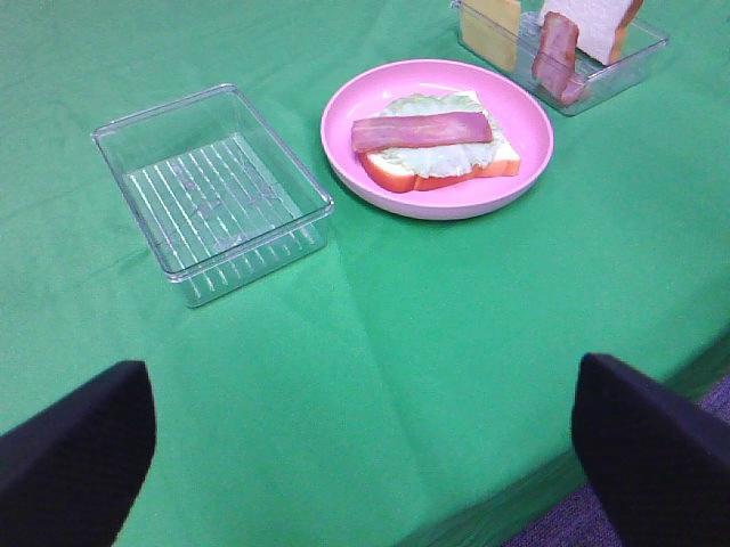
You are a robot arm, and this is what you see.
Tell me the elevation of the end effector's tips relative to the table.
~24 centimeters
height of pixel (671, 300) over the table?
~0 centimeters
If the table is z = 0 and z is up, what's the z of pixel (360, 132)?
~3 centimeters
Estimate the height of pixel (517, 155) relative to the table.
~2 centimeters
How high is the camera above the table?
~36 centimeters
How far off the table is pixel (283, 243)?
~3 centimeters
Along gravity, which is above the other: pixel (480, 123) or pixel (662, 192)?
pixel (480, 123)
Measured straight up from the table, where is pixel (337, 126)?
~2 centimeters
